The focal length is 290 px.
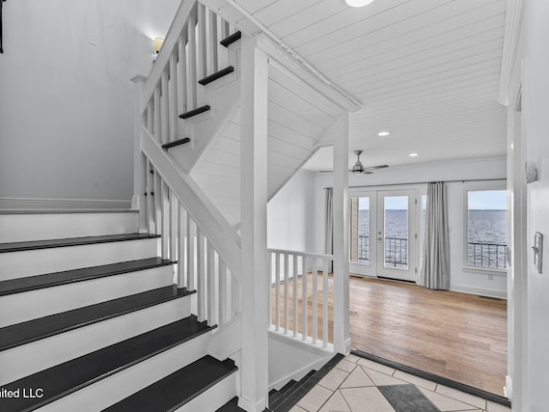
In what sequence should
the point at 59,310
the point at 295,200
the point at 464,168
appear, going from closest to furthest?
1. the point at 59,310
2. the point at 464,168
3. the point at 295,200

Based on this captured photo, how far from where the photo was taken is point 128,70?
3.27m

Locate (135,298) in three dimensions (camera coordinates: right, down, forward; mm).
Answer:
(-855, 569, 1791)

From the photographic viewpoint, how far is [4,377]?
3.96 ft

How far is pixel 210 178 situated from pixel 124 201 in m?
1.41

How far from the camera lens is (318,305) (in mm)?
4629

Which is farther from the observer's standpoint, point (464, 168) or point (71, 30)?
point (464, 168)

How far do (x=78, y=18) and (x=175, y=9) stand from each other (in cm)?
126

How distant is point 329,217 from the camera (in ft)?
23.1

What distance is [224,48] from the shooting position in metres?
2.10

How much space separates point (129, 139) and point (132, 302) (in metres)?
2.18

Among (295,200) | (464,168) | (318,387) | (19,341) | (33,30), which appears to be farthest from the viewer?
(295,200)

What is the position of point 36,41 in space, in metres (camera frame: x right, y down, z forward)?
(-2.17, -1.50, 2.63)

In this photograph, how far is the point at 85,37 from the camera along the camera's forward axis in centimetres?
294

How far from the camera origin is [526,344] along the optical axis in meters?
1.27

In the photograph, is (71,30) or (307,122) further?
(71,30)

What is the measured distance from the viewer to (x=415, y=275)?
20.0 ft

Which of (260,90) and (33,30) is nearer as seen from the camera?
(260,90)

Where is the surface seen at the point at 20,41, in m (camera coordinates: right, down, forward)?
(-2.24, -1.46, 2.55)

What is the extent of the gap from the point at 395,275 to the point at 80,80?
630cm

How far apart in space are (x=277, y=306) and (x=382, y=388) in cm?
114

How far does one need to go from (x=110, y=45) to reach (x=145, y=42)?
0.43m

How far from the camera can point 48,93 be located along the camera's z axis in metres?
2.69
